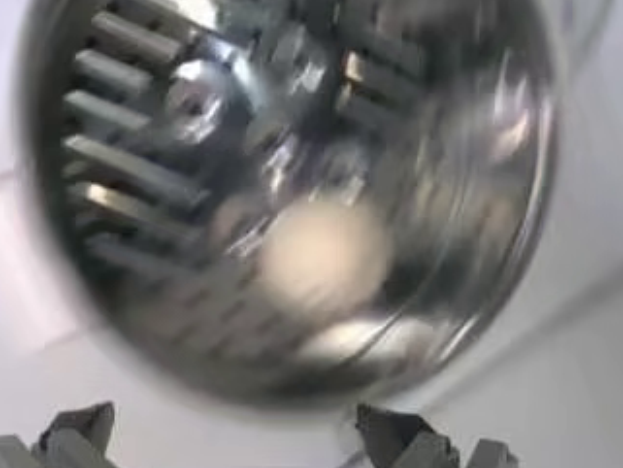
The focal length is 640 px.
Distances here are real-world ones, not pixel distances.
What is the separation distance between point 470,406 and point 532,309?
0.372 feet

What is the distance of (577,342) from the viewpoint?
0.54 m

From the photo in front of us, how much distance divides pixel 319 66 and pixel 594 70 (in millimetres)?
387

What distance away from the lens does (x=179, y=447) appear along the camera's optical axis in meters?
0.50

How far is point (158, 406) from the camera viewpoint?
1.586 feet

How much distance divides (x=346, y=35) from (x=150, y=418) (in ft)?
1.04

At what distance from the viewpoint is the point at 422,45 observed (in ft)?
1.45

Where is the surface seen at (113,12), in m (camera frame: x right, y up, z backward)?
(-0.117, 0.130, -0.366)

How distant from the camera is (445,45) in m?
0.44

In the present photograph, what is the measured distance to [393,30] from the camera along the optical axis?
43.6cm

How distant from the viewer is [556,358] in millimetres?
541

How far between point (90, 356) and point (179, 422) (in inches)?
3.61

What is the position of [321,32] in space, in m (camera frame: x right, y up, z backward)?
(0.004, 0.128, -0.417)

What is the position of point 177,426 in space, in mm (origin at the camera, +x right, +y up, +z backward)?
(-108, -155, -494)

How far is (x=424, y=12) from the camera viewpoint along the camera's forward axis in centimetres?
43.8

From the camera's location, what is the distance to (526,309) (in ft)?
1.97

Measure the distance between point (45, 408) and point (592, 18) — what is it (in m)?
0.63

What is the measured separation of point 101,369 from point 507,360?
34.0 cm
